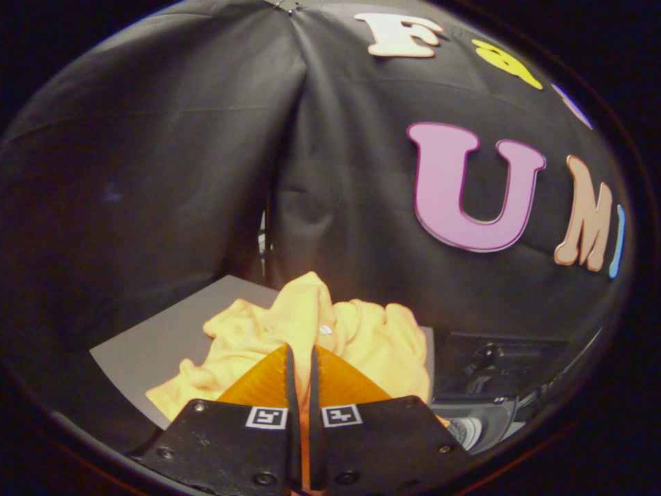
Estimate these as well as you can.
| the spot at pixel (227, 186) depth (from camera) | 38.2 centimeters |
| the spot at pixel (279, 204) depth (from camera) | 54.0 centimeters |
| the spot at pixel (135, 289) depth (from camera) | 29.1 centimeters |
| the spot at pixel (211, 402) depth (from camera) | 5.6 centimeters |
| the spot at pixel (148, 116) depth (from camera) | 21.0 centimeters |
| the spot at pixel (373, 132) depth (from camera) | 44.1 centimeters |
